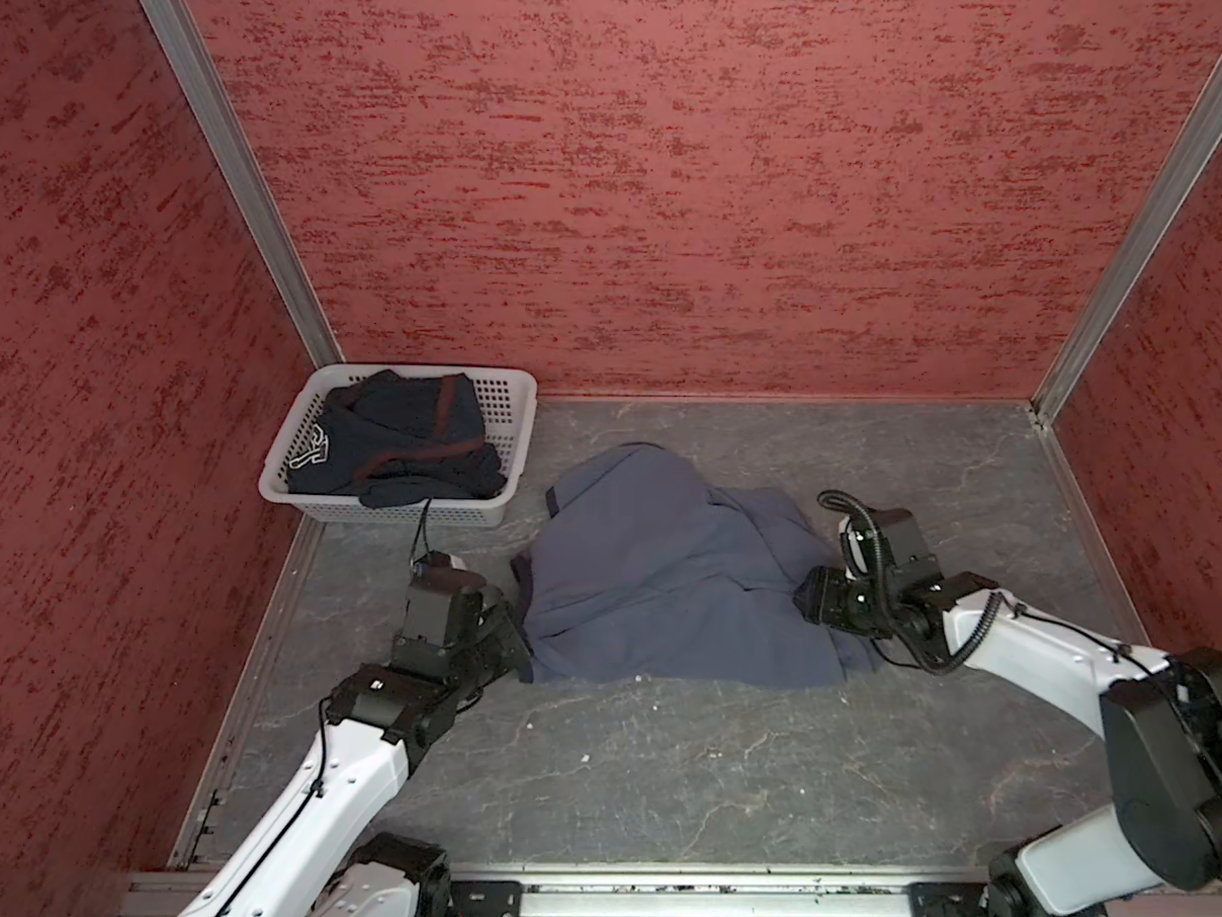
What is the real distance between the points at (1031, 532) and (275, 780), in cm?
105.3
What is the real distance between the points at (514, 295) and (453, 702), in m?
0.67
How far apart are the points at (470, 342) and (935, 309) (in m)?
0.73
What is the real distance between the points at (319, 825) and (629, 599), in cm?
51.0
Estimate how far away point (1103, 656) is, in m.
0.52
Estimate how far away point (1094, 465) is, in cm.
117.3
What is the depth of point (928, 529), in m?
1.08
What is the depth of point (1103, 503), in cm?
113.7
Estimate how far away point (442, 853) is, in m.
0.68
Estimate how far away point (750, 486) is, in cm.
112.2
